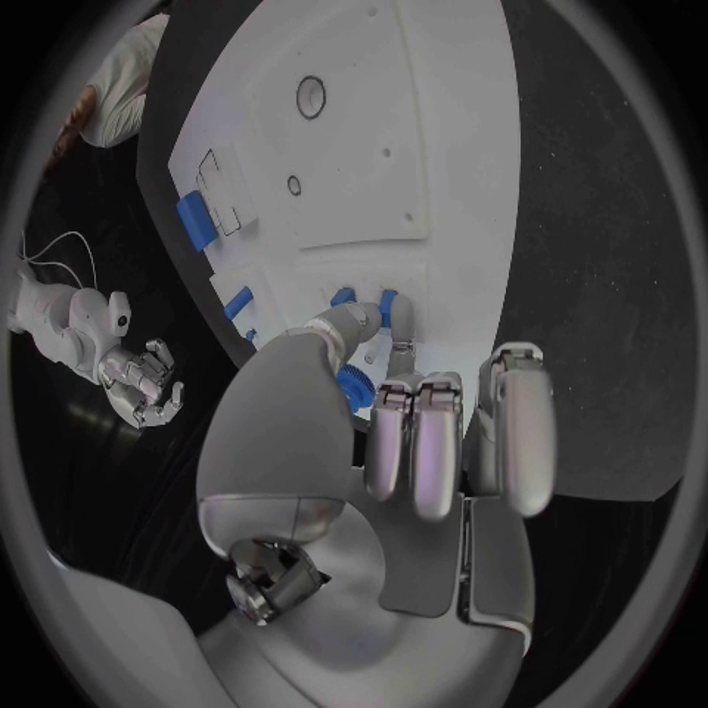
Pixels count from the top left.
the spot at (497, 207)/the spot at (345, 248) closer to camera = The spot at (497, 207)
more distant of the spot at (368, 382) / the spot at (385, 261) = The spot at (368, 382)
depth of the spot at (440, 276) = 12 cm
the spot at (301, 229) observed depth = 14 cm
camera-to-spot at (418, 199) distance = 9 cm
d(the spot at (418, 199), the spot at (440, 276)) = 4 cm
